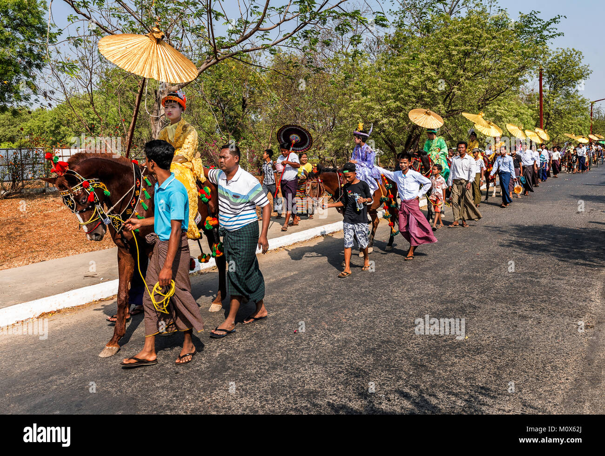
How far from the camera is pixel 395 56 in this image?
63.2 feet

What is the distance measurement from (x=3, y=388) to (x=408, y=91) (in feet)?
56.4

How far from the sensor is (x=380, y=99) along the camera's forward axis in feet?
63.4

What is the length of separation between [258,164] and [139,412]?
59.8 feet

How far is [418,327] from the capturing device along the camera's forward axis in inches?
204

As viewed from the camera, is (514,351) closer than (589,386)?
No

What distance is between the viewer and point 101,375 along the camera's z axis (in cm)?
425

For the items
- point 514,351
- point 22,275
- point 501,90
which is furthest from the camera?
point 501,90

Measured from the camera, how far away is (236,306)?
17.0 ft

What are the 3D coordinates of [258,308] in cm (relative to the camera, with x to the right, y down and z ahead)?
(-56, 101, 554)

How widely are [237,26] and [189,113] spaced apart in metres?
11.4

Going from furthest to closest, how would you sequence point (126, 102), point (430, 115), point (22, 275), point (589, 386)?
1. point (126, 102)
2. point (430, 115)
3. point (22, 275)
4. point (589, 386)

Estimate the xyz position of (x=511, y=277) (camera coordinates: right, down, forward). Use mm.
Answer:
(3297, 781, 6973)

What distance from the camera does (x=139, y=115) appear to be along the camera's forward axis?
53.6ft

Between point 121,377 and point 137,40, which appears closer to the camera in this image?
point 121,377

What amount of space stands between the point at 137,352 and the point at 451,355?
3282 mm

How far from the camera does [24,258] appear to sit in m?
9.20

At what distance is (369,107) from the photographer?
1933 centimetres

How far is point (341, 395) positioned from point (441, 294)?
3.07 metres

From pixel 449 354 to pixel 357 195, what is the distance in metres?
3.62

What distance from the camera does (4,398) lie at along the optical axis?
3.91m

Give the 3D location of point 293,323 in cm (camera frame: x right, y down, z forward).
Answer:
(-11, 116, 539)
